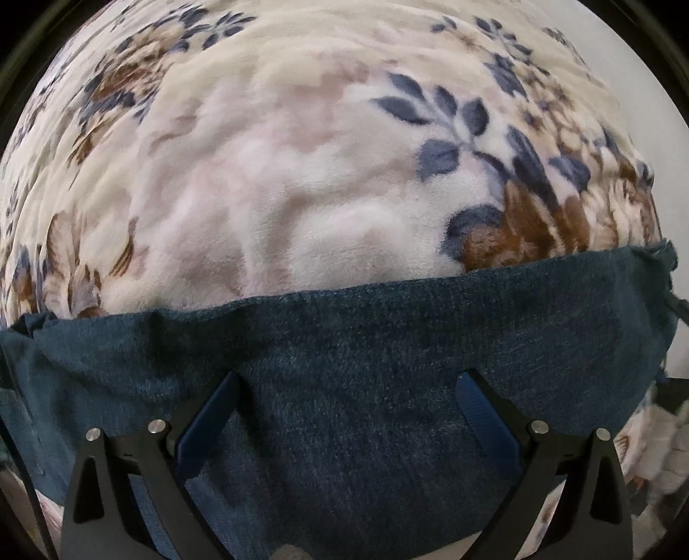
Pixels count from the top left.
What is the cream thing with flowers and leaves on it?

It is a soft, fuzzy fabric, like a fleece blanket.

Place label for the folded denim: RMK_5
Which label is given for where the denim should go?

The denim should go to RMK_5.

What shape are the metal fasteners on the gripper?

They are round.

How far would I have to move to get from the floral fleece blanket at pixel [280, 172] to the point at [354, 123] in a straight line?

My estimate is 0.05 metres.

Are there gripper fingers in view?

Yes, there are.

